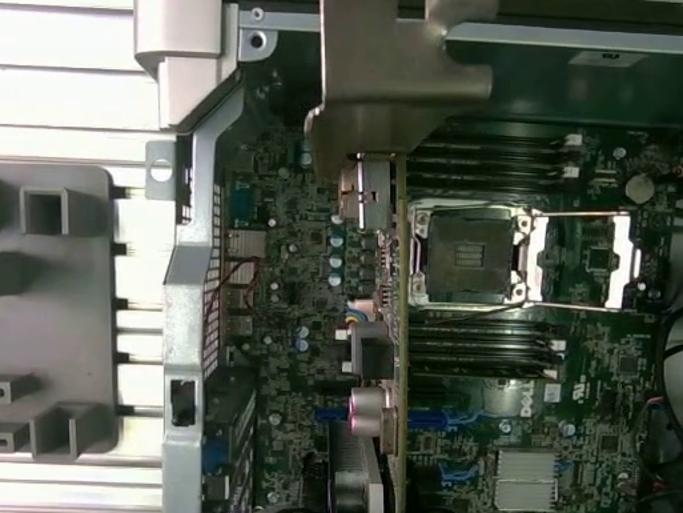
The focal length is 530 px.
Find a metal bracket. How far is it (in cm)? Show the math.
Pixel: (393, 83)
Opposite edges: (322, 87), (490, 87)
Size in pixels = 490 - 322 = 168 px
Real size ~ 2.8 cm
Depth = focal length * real size / size in pixels = 530 * 2.8 / 168 = 8.8 cm
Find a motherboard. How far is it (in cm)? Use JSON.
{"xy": [531, 380], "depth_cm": 36.8}
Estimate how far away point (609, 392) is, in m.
0.372
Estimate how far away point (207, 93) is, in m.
0.205
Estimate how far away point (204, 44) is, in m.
0.200
